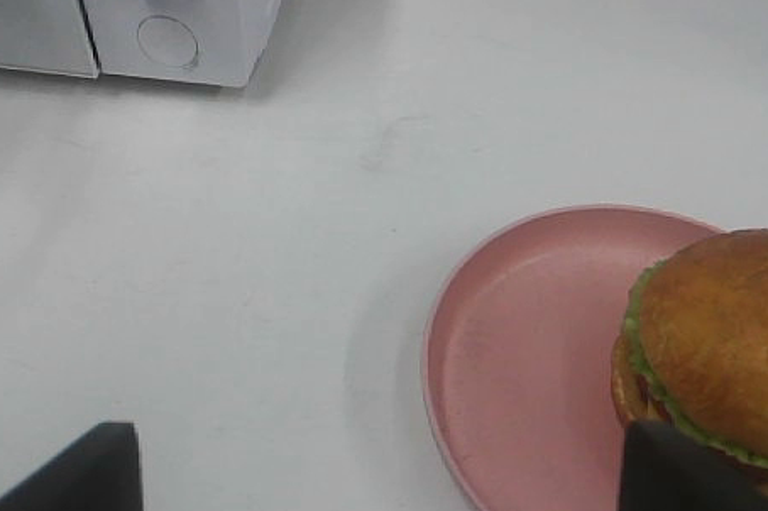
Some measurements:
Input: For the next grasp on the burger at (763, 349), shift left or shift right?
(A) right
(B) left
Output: (A)
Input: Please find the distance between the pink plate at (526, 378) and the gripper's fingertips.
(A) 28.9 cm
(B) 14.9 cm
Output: (A)
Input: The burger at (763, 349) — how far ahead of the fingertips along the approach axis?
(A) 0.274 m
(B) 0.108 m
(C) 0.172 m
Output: (C)
